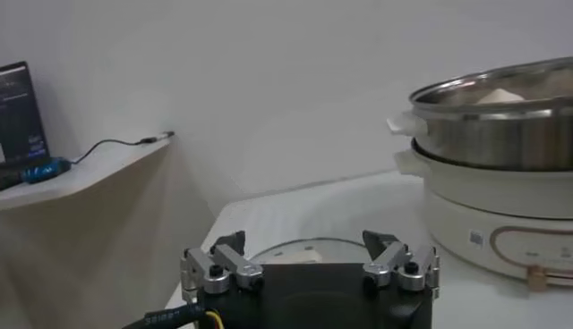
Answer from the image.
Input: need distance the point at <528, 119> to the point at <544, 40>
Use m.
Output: 0.558 metres.
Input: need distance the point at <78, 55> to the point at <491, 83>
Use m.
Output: 0.877 metres.
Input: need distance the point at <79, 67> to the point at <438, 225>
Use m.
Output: 0.839 metres.
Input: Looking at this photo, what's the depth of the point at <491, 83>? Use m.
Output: 0.494 metres.
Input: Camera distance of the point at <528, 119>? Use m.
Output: 0.274 metres.
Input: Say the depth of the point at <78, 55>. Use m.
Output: 0.693 metres.
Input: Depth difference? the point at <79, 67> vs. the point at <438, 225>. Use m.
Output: 0.285 metres.
